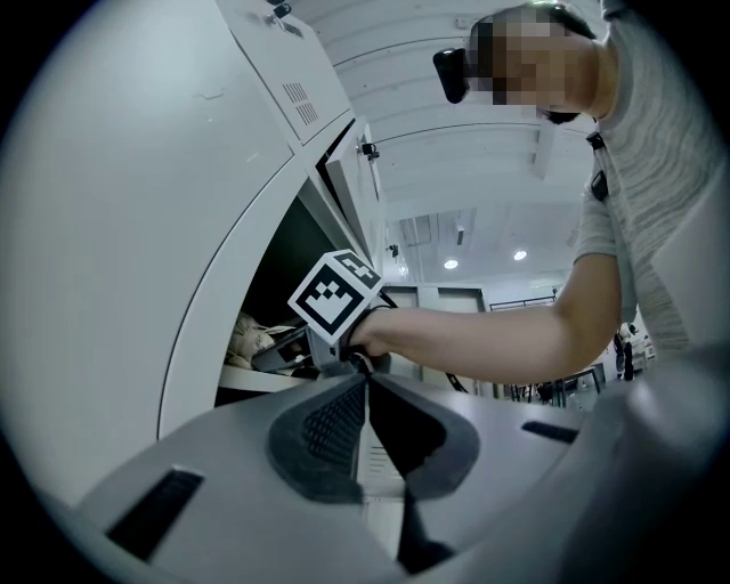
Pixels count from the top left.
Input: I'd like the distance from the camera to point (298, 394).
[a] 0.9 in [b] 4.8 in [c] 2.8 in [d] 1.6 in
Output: c
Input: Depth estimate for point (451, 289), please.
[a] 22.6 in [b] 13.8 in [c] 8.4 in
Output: b
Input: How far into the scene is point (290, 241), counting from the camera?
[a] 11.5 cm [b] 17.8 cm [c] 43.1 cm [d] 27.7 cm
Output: d
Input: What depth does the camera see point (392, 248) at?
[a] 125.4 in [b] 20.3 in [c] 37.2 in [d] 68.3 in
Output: b
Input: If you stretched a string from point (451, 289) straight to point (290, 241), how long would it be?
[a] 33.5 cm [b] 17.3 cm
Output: a
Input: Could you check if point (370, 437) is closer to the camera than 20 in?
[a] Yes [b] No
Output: a
